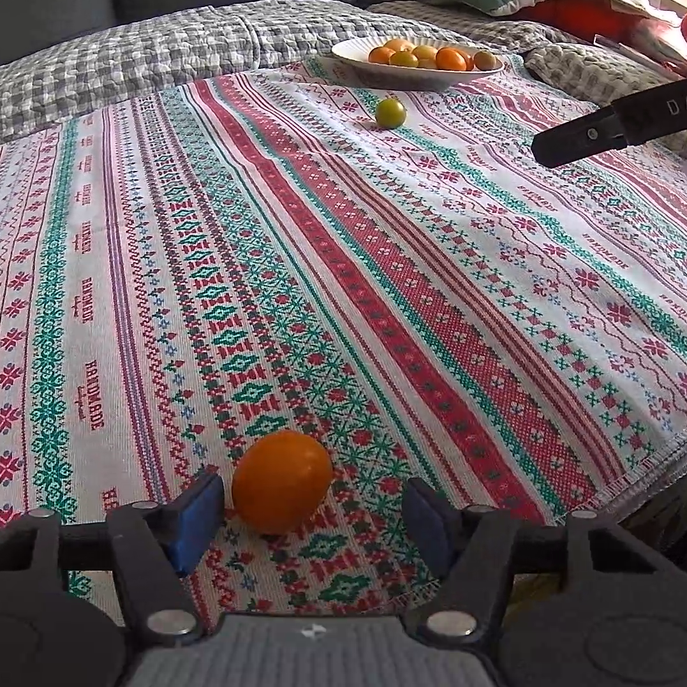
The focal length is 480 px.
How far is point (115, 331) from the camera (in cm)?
22.2
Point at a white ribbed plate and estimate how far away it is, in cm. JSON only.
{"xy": [438, 80], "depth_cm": 43.5}
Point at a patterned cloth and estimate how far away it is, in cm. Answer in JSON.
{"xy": [140, 288], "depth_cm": 24.5}
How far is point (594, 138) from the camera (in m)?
0.160
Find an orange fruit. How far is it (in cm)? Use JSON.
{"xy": [282, 478], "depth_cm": 14.4}
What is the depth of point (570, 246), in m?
0.259
